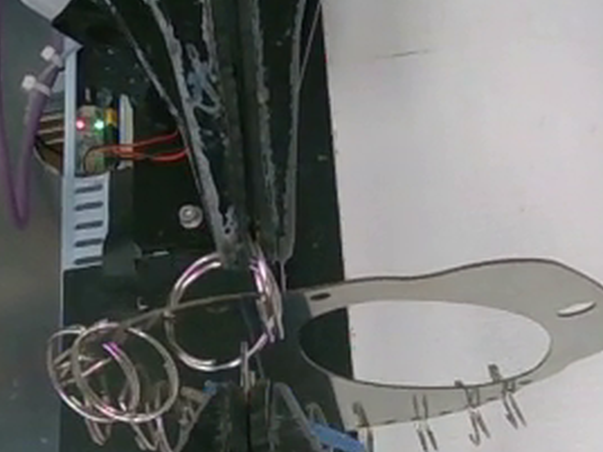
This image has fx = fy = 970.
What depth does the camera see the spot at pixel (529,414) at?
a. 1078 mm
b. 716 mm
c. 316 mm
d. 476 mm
d.
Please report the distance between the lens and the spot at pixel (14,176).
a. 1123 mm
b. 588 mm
b.
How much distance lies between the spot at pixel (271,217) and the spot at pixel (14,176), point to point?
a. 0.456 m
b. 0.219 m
a.
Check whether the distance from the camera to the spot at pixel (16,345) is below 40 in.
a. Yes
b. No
a.
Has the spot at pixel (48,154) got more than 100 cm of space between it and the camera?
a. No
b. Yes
a.
